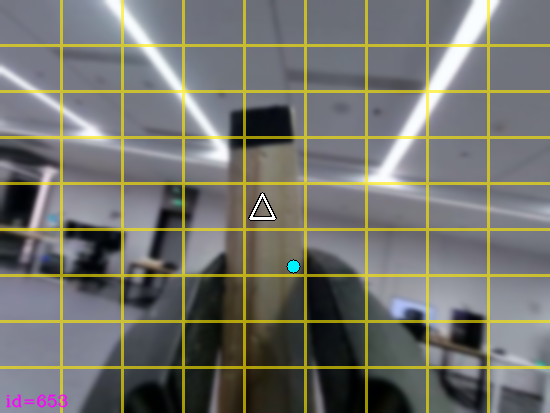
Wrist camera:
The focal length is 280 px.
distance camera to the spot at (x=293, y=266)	8.8 cm
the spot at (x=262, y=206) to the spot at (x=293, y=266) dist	2.4 cm
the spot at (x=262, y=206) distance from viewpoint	9.8 cm
